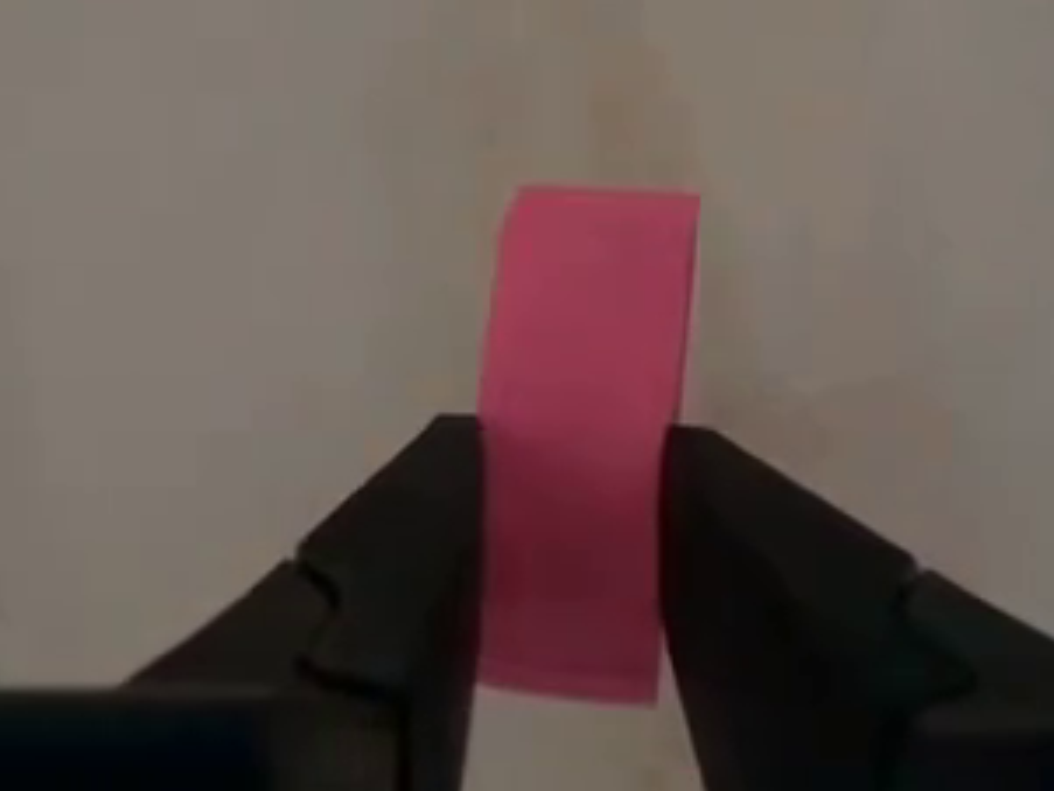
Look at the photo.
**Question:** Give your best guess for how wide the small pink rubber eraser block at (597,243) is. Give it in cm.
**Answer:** 1.6

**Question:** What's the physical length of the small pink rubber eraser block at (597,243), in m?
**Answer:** 0.048

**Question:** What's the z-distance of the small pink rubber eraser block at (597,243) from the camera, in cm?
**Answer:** 11.3

